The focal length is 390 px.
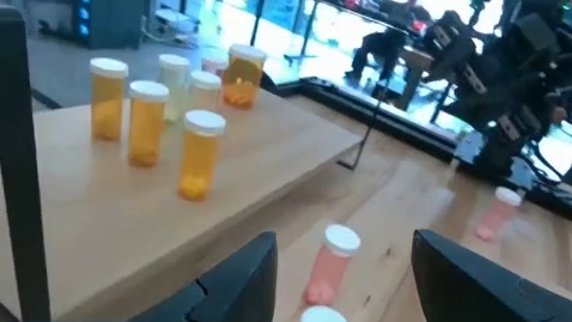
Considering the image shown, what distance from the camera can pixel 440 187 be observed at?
535 mm

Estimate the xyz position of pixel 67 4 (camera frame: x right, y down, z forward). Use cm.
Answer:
(-175.2, -125.7, 326.8)

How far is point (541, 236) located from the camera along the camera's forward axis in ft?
1.569

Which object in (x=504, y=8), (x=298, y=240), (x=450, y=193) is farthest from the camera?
(x=450, y=193)

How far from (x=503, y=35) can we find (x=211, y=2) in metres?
4.320

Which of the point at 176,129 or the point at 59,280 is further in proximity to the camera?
the point at 176,129

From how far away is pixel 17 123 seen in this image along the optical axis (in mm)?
127

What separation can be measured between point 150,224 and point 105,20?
3401mm

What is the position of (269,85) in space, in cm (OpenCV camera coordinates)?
(-2.6, -12.4, 65.0)

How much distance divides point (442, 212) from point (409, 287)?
17.2 cm

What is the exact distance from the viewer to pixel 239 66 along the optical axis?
0.450 m

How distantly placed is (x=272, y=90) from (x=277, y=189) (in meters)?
0.347

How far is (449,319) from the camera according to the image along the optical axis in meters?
0.080

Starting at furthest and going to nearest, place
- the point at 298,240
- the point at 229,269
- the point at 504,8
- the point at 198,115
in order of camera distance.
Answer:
the point at 504,8 > the point at 298,240 > the point at 198,115 > the point at 229,269

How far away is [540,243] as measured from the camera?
1.511 feet

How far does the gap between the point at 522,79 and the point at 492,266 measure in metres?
0.451

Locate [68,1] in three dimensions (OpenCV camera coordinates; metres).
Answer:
(-1.738, -1.273, 3.261)

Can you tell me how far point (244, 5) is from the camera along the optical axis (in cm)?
423.7

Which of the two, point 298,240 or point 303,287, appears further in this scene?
point 298,240

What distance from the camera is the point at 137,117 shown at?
0.954ft

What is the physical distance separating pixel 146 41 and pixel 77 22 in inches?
22.99

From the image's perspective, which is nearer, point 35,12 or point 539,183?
point 539,183

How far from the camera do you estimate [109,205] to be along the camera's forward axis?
0.259m
